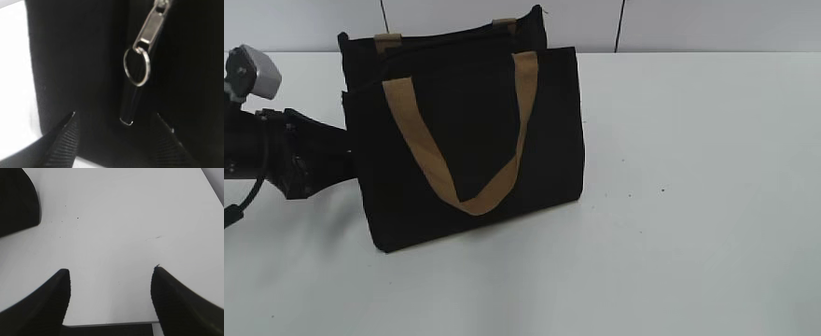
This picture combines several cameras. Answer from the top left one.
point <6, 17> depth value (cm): 29.1
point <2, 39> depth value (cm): 25.8
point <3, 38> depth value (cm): 26.0
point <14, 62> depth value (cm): 23.6
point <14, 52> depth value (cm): 24.7
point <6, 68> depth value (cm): 22.8
